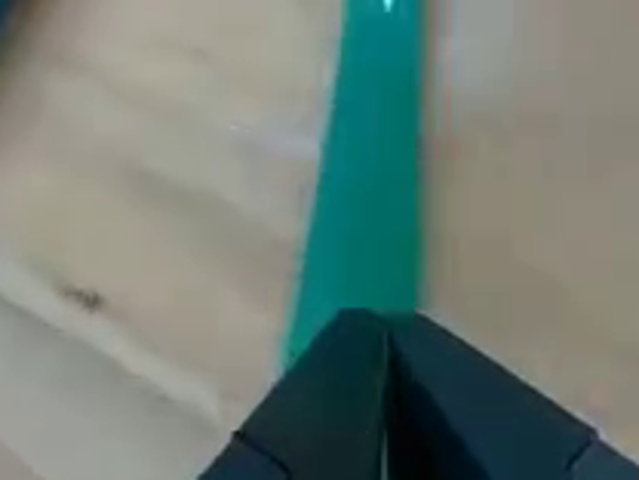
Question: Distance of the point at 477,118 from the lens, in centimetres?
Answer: Around 10.7 centimetres.

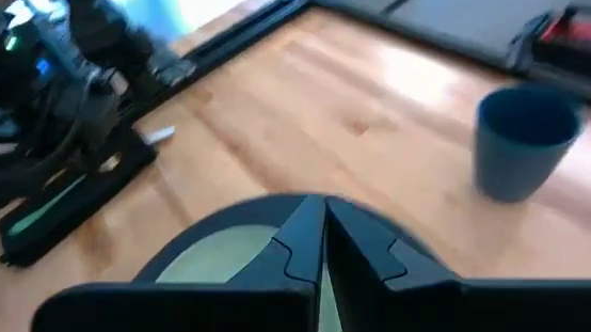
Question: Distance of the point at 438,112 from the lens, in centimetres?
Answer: Around 45.2 centimetres.

